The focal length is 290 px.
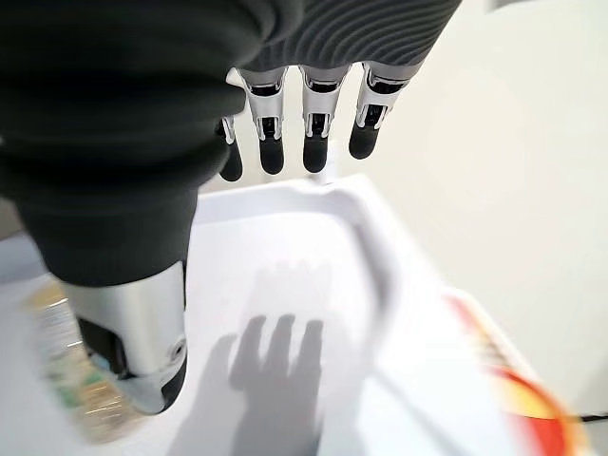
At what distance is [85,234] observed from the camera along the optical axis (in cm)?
4.5

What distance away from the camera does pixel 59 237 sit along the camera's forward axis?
45 mm

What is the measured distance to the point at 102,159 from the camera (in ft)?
0.134

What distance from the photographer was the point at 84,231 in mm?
45

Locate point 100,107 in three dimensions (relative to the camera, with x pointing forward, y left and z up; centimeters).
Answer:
(3.6, 2.5, 1.5)

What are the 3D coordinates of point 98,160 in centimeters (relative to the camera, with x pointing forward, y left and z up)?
(4.1, 2.8, 1.0)

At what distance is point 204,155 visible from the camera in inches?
2.03

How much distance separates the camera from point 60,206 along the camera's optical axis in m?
0.042

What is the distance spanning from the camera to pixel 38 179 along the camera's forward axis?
0.040m

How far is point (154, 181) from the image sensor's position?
4.5 cm

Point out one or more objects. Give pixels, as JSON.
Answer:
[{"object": "bottle", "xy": [71, 380]}]
